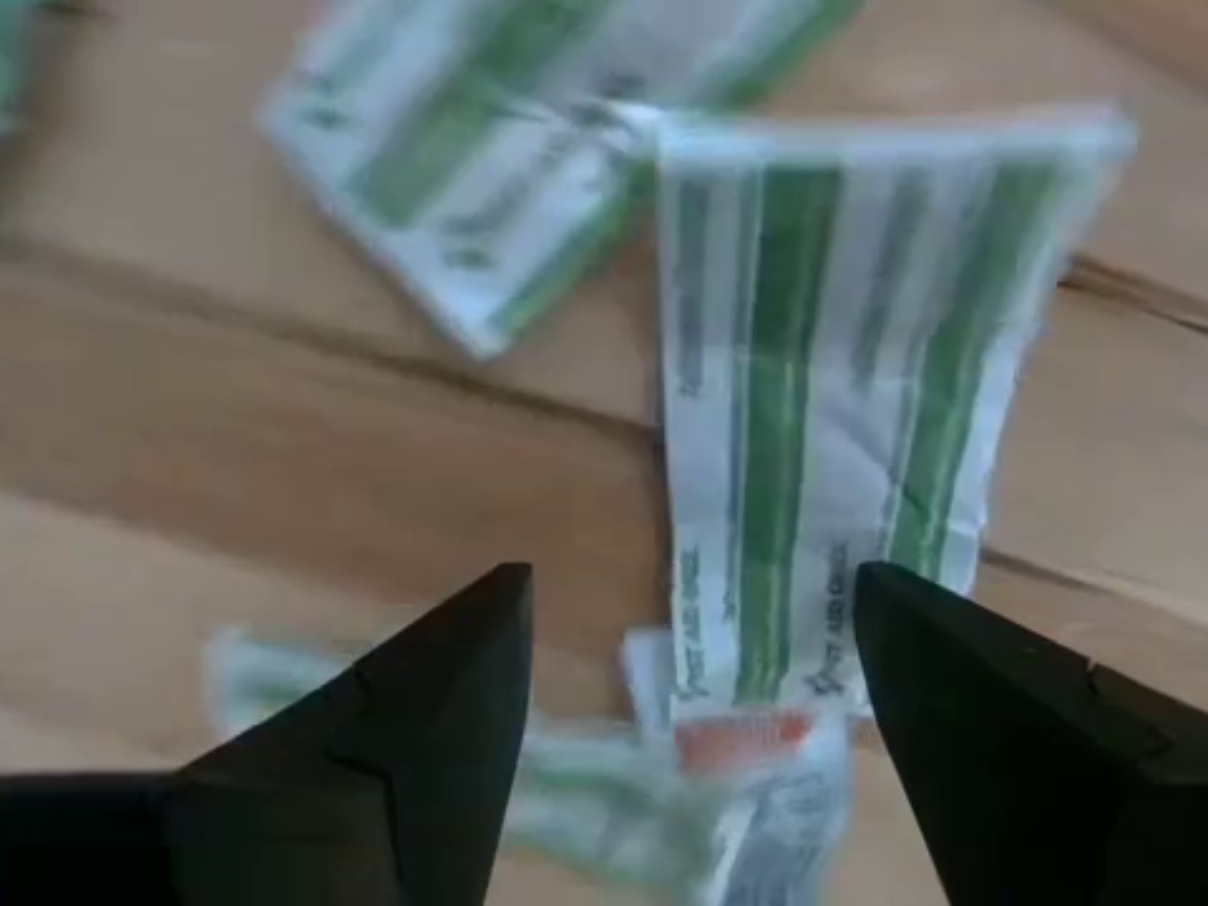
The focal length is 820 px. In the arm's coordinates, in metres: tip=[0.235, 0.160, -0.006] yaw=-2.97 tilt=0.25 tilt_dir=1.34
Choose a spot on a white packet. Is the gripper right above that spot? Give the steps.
White packet: at (869, 240)
Spot straight below the gripper: (709, 574)
Error right in the image ≈ 0.014 m
Error up in the image ≈ 0.047 m
Image right, in the arm's axes = (cos(yaw), sin(yaw)) = (cos(-2.97), sin(-2.97)) = (-0.985, -0.171)
Image up, in the arm's axes = (-sin(yaw), cos(yaw)) = (0.171, -0.985)
Move = error right × image right + error up × image up = 0.014 × (-0.985, -0.171) + 0.047 × (0.171, -0.985) = (-0.006, -0.049) m
Target = tip + move = (0.235, 0.160) + (-0.006, -0.049) = (0.229, 0.111) m
Distance to move = √((-0.006)² + (-0.049)²) = 0.049 m
Lined up (within 0.02 m)? 0.049 ≥ 0.02, so no
